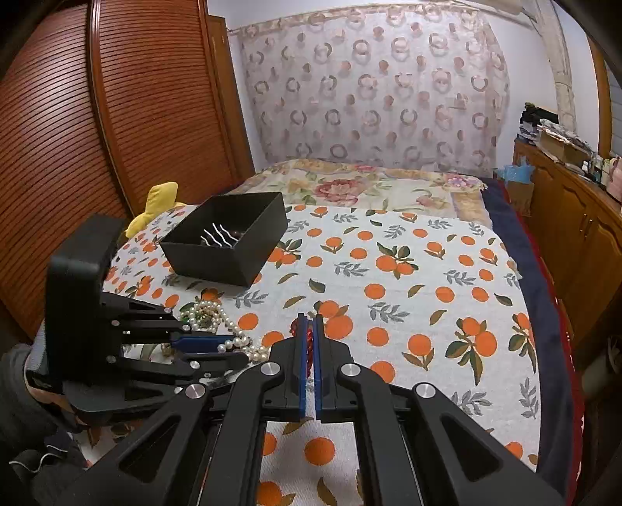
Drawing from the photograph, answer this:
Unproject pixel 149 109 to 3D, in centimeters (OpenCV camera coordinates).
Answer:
(-70.6, -67.2, 71.5)

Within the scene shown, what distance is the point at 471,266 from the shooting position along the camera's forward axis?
0.237 metres

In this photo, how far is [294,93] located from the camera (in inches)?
69.13

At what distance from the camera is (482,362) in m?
0.150

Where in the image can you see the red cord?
(310, 343)

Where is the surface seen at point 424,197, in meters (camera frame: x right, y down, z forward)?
(0.524, -0.295, 0.976)

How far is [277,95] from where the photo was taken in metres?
1.808

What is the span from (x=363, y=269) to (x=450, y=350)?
128mm

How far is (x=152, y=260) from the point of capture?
1.126 feet

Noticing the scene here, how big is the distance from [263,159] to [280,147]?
24.8 centimetres

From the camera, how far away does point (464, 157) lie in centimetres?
156.5

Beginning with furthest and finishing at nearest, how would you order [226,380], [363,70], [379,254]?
[363,70] → [379,254] → [226,380]

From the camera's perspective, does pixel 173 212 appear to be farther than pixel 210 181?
No

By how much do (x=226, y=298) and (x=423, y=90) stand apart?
2063 mm

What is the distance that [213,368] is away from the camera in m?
0.154

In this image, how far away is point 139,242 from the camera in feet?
1.352

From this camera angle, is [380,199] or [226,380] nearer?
[226,380]

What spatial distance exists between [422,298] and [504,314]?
9.4 centimetres
